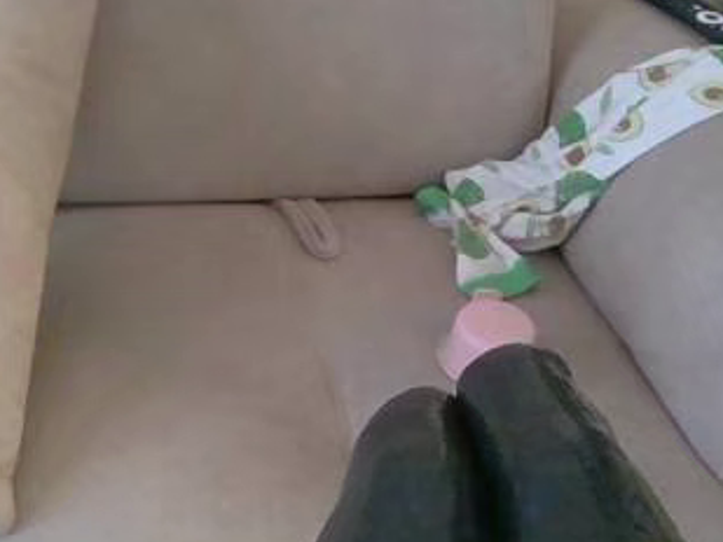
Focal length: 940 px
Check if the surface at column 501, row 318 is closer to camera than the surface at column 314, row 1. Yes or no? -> Yes.
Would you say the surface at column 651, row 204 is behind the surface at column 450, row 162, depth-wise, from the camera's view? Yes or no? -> No.
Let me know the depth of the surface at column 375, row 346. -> About 31.1 inches.
